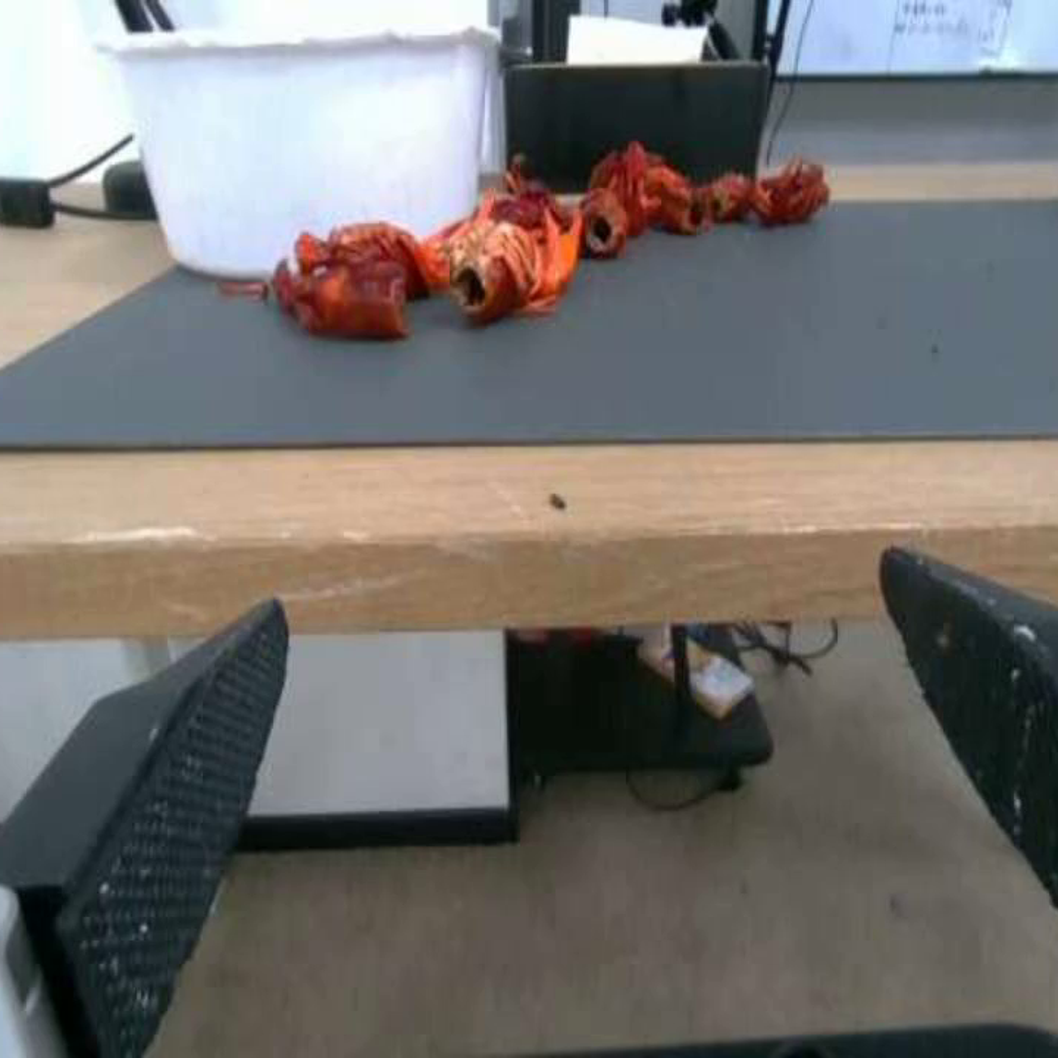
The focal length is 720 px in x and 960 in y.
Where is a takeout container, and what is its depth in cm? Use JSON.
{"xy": [316, 122], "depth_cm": 34.3}
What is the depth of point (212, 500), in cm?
19.8
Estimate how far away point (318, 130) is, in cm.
34.4
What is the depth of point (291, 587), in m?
0.185
